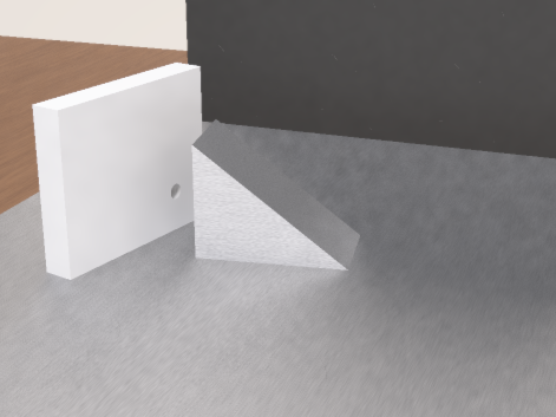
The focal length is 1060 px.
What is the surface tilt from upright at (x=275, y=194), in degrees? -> 52°
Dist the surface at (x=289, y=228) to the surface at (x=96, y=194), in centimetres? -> 18.0 cm
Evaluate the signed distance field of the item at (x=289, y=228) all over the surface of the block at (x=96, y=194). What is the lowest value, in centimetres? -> 2.8 cm
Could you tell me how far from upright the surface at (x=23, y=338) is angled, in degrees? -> 90°
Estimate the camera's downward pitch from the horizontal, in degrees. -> 21°
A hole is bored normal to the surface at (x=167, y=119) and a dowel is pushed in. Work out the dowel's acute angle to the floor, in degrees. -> 0°
